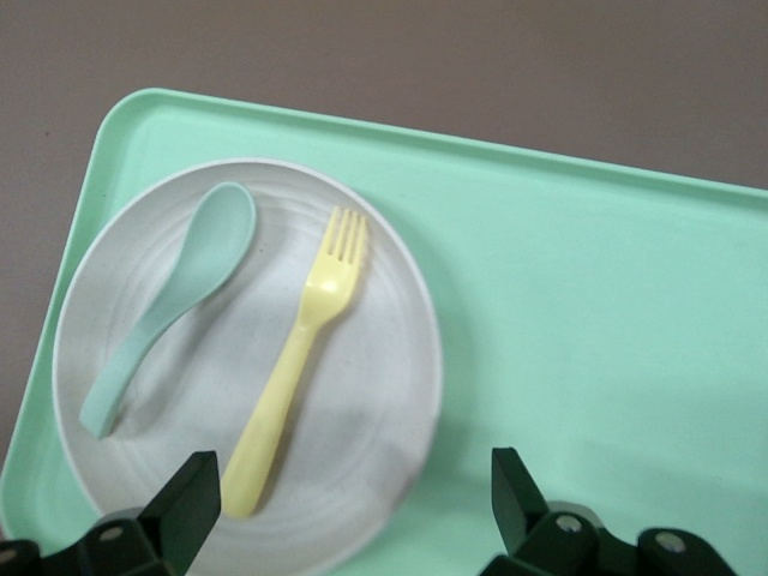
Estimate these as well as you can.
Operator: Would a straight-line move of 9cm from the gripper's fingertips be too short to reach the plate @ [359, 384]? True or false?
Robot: false
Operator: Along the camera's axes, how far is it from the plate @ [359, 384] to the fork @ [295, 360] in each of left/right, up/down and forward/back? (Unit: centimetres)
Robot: 3 to the left, 1 up, 0 back
